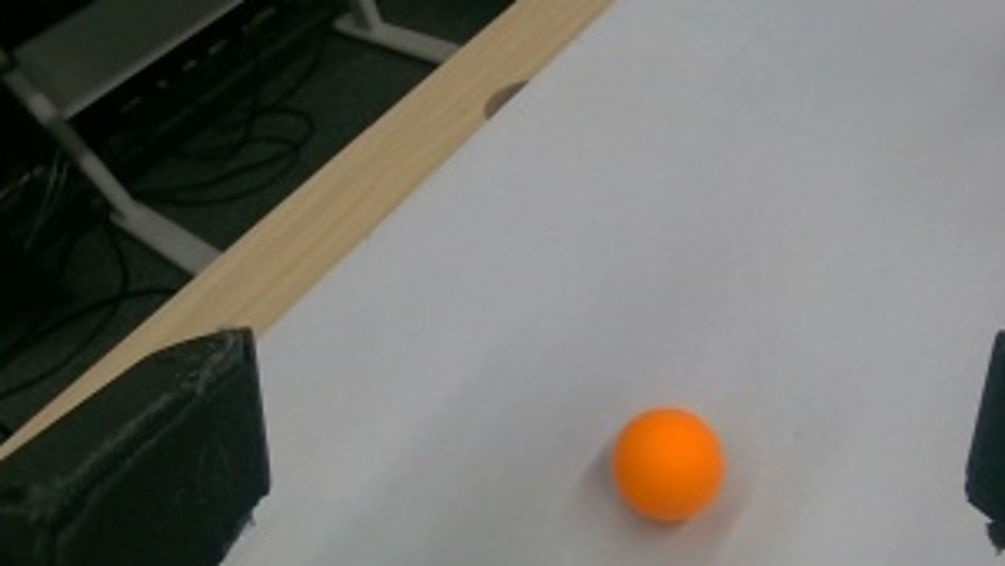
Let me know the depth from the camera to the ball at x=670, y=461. 252 mm
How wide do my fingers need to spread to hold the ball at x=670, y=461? 41 mm
